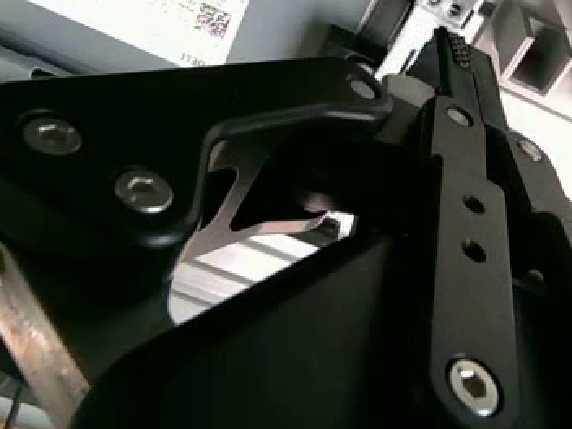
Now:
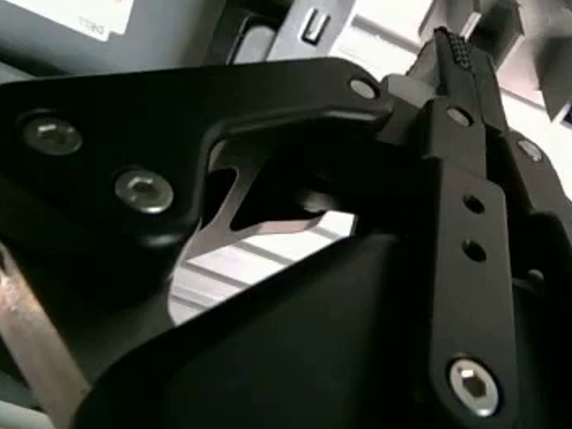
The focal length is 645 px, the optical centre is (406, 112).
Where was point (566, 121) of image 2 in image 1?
out of view
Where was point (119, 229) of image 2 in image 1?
on the gripper
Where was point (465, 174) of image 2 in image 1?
on the gripper
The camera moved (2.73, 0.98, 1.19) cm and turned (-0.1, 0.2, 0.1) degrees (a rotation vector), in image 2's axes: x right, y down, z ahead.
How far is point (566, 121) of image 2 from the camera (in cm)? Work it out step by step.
Same point in image 1: out of view, so can't triangulate
Depth by eye ≈ 34.8 cm
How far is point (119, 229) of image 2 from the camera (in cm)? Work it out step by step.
Same point in image 1: it moves with the camera, so can't triangulate
Depth by eye ≈ 6.8 cm
